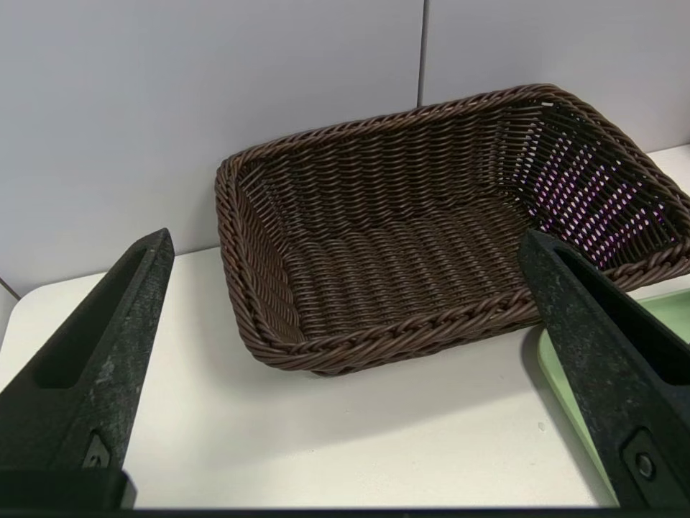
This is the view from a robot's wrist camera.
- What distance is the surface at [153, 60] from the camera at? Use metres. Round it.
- Estimated at 0.31 meters.
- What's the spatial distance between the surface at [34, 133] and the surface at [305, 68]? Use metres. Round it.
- roughly 0.20 meters
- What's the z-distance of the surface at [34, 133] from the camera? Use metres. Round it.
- It's roughly 0.32 meters from the lens.
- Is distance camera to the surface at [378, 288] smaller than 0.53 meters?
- Yes
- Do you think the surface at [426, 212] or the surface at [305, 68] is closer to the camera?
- The surface at [305, 68], I think.
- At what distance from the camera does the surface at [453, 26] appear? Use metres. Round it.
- The camera is 0.34 meters from the surface at [453, 26].
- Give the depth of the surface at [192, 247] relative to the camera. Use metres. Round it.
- Somewhere near 0.44 meters.
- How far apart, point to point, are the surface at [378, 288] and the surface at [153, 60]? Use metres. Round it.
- roughly 0.24 meters
